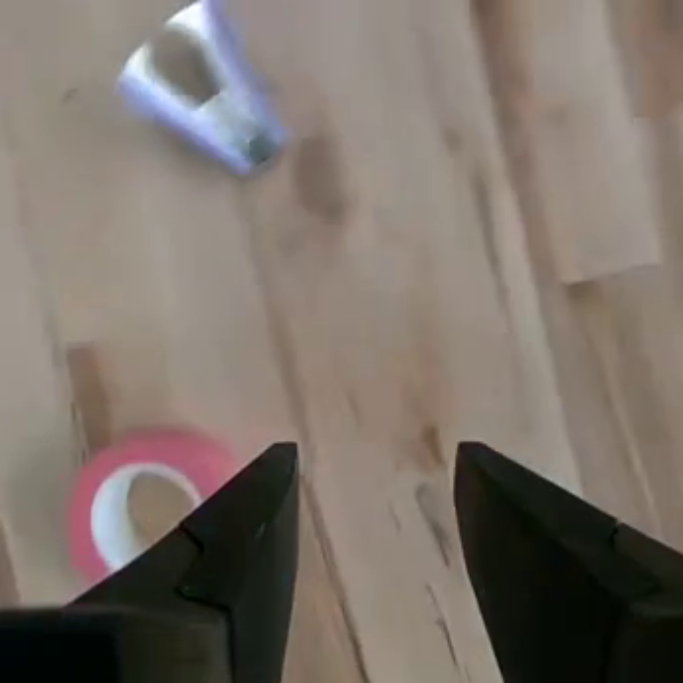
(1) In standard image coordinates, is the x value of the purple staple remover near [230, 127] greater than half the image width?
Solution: No
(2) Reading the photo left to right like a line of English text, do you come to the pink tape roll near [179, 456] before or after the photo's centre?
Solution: Before
